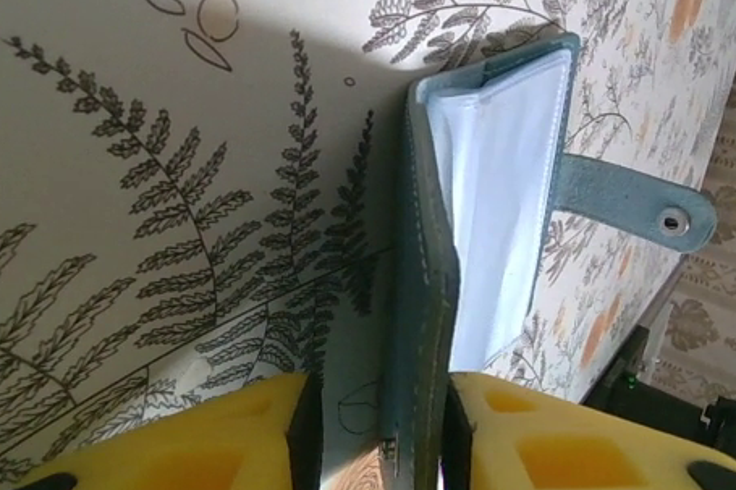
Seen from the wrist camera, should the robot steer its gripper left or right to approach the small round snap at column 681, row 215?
right
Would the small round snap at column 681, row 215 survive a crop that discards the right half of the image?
no
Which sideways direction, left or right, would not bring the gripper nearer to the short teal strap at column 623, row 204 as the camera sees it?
left
